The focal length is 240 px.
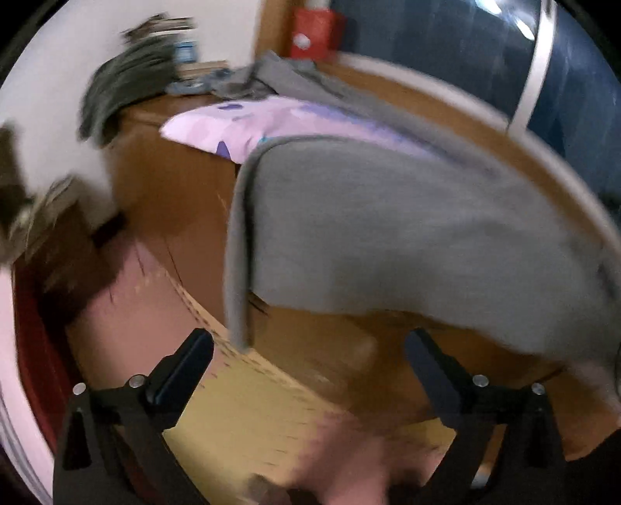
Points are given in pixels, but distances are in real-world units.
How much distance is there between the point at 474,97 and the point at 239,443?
4.273 ft

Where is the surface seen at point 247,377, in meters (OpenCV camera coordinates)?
(-0.230, 0.429, 0.794)

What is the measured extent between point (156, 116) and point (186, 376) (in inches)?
19.36

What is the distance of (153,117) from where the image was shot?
0.342m

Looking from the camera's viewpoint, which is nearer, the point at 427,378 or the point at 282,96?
the point at 427,378

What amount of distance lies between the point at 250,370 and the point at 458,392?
0.878 m

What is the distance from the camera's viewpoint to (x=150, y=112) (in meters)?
0.353

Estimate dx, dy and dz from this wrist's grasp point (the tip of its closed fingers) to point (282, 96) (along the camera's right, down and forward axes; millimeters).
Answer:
(-57, -396, 299)

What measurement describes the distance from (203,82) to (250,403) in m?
0.982

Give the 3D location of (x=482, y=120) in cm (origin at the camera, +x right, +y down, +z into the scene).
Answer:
(48.3, -39.5, 44.6)

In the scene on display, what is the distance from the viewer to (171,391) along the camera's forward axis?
6.7cm

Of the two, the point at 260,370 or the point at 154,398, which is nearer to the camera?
the point at 154,398

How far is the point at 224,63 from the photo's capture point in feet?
1.995

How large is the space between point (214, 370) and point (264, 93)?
0.894 m

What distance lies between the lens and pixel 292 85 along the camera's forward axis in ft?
1.391

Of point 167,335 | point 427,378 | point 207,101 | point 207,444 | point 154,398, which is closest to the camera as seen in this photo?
point 154,398

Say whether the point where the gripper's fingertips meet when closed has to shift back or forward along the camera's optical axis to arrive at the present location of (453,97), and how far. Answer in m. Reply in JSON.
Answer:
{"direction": "forward", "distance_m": 0.330}

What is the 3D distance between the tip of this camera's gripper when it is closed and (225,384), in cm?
81.6

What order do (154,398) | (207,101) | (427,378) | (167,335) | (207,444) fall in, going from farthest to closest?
(167,335)
(207,444)
(207,101)
(427,378)
(154,398)

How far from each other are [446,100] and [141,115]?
2.558ft

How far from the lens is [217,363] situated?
31.80 inches

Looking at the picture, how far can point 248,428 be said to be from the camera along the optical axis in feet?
2.193

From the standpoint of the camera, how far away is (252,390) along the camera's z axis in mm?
765

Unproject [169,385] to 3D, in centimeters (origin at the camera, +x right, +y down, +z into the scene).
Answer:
(-5.0, 4.4, 6.7)

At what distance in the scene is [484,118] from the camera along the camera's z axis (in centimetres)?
43.9

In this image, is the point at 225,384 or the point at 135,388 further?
the point at 225,384

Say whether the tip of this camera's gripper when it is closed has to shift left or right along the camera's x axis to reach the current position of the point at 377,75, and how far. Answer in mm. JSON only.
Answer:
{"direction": "right", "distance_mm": 204}
